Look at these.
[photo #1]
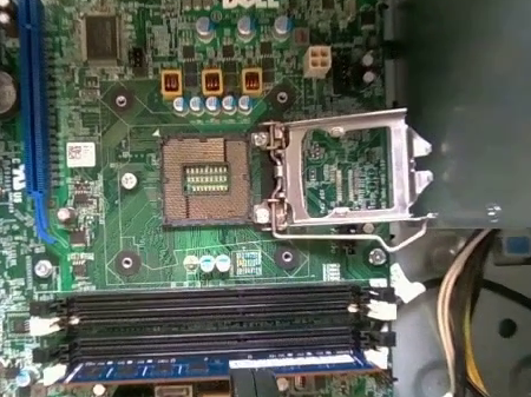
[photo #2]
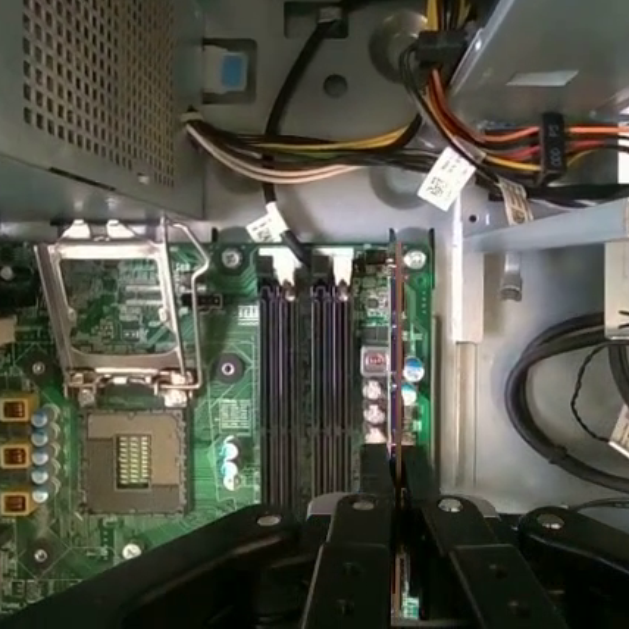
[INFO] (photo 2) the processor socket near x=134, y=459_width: 0.040 m
